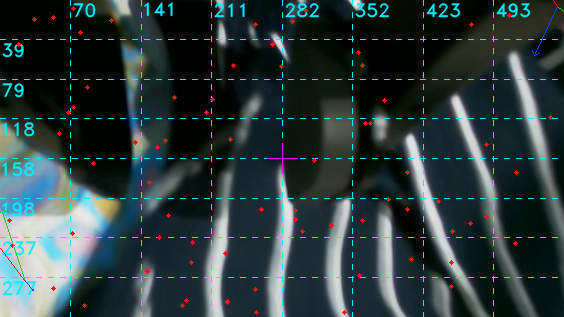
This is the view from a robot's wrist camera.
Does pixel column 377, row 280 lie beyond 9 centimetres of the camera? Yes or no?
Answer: Yes
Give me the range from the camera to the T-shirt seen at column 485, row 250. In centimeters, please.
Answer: 19.6
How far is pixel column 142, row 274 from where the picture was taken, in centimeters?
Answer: 13.5
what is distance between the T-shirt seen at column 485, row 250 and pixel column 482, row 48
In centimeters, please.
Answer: 14.6
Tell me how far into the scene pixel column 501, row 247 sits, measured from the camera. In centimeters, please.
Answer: 19.9
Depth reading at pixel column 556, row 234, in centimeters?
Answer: 20.9
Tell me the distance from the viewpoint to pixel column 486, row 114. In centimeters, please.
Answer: 19.6
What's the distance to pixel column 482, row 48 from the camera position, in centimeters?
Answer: 7.2
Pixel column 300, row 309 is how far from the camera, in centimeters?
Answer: 16.2
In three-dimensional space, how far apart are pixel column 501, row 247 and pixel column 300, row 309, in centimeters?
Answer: 9.4
